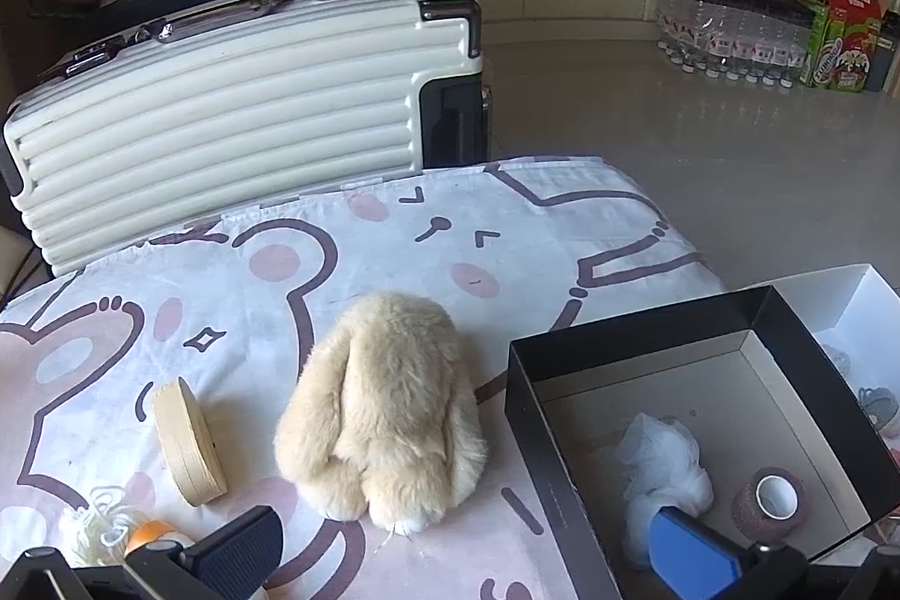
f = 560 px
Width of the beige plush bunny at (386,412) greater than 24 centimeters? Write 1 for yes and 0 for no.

0

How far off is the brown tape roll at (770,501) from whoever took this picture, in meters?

Around 0.310 meters

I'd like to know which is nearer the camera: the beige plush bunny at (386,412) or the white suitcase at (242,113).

The beige plush bunny

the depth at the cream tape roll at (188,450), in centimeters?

Around 30.9 centimeters

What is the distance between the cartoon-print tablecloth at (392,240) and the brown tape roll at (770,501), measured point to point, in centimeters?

Around 37.0 centimeters

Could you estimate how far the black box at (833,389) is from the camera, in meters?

Around 0.310 meters

